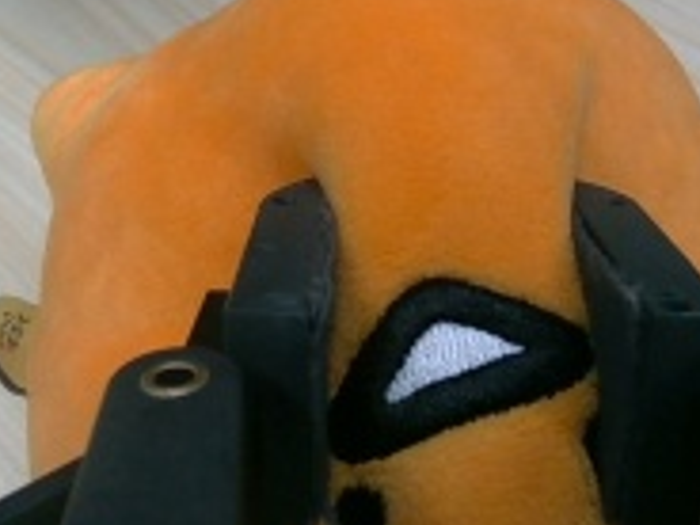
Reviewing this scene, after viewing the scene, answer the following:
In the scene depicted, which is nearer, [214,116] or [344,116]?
[344,116]

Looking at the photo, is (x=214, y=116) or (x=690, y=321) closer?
(x=690, y=321)

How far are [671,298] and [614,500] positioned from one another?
21mm

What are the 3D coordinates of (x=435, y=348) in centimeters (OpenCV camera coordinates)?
(0.9, 0.9, 8.7)

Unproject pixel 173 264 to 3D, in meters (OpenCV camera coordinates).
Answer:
(-0.023, 0.000, 0.108)

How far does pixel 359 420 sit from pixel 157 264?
0.125 feet

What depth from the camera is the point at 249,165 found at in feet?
0.360

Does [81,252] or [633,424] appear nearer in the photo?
[633,424]

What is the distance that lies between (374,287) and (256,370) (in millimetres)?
19

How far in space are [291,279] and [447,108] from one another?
3.0 cm

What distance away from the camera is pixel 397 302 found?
3.50 inches

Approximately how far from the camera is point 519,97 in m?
0.096

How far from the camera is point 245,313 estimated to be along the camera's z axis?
0.243ft

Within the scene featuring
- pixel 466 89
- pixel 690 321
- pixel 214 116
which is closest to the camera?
pixel 690 321

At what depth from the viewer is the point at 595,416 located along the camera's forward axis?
0.284 ft

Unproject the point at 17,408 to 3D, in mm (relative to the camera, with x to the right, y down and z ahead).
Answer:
(-83, 36, 211)

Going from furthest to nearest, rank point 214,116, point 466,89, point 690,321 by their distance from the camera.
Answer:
point 214,116 → point 466,89 → point 690,321

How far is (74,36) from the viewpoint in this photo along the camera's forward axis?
0.262 m

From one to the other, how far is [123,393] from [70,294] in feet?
0.184

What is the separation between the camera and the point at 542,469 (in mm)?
84

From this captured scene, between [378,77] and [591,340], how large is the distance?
3.9 cm

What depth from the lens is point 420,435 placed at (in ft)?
0.280

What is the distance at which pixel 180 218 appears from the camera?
0.364 ft
